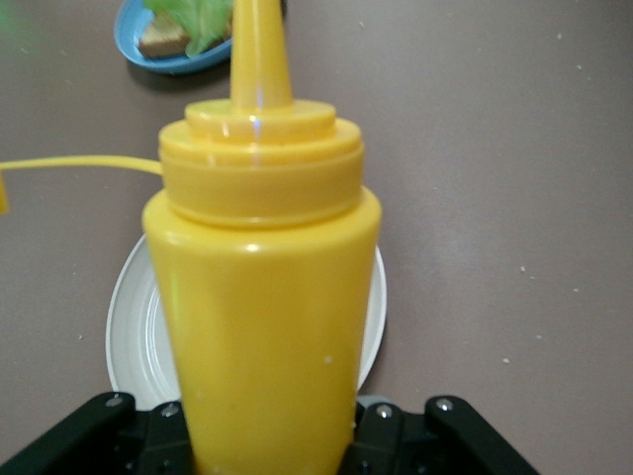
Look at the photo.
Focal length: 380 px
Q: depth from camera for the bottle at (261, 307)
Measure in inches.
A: 2.5 inches
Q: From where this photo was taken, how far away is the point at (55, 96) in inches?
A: 18.3 inches
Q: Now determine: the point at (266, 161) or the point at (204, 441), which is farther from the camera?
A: the point at (204, 441)
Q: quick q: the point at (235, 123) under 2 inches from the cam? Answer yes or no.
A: no
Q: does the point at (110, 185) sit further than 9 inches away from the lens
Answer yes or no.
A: yes
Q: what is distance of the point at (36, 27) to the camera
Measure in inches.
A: 21.9 inches
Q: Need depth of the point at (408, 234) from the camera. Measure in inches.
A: 10.7 inches
